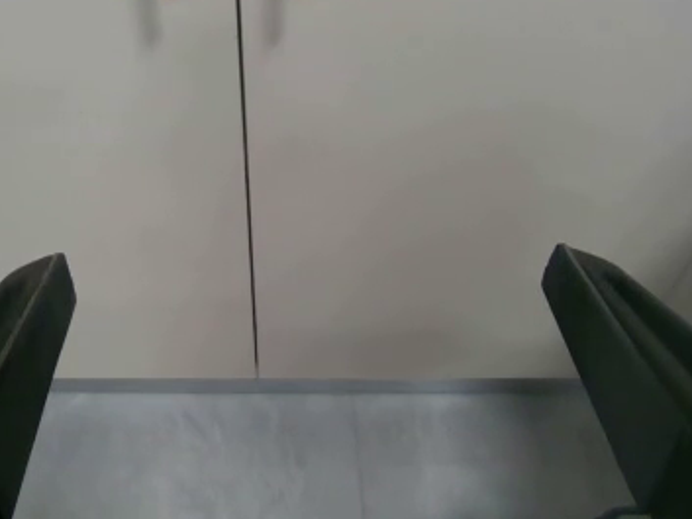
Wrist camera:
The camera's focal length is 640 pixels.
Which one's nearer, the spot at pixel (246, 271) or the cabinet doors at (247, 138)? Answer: the cabinet doors at (247, 138)
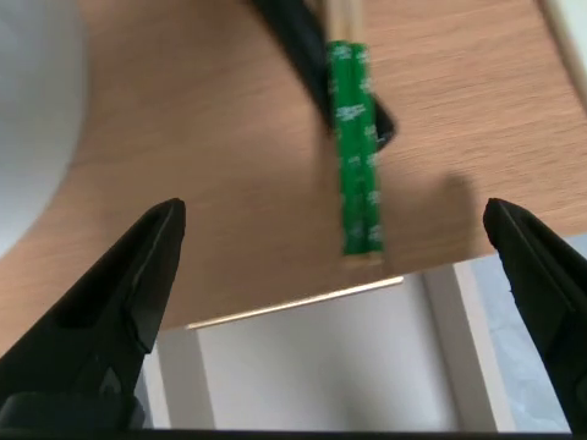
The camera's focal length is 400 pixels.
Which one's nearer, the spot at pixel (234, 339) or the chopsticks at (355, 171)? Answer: the chopsticks at (355, 171)
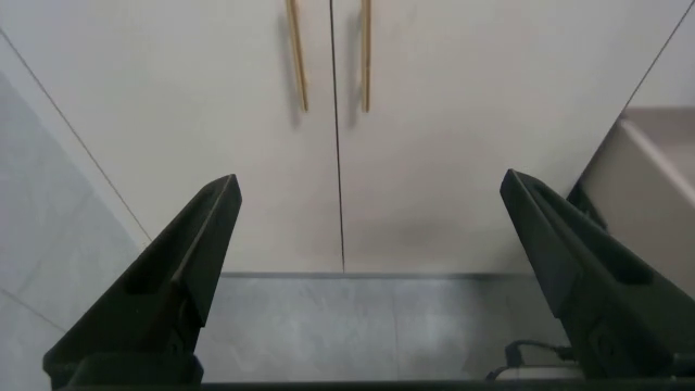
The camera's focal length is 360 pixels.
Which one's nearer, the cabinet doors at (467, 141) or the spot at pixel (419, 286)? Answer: the cabinet doors at (467, 141)
